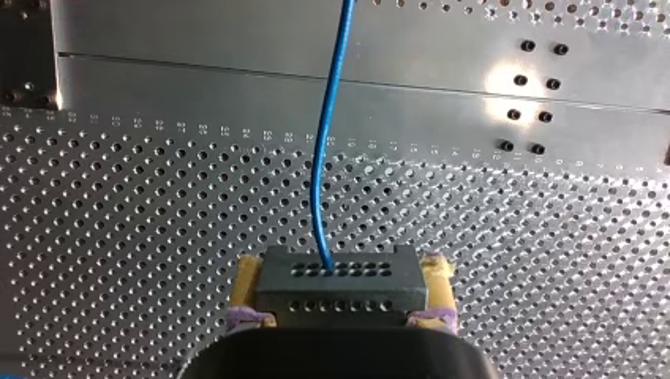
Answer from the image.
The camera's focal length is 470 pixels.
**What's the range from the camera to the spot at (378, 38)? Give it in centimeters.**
About 42.1 cm.

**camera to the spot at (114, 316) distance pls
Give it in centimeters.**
Approximately 50.3 cm.

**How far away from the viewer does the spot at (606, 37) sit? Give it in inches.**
Close to 16.6 in.

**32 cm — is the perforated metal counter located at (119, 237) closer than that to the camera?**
no

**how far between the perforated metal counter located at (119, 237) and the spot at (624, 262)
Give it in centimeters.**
The distance is about 51.4 cm.

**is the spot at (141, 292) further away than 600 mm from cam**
no

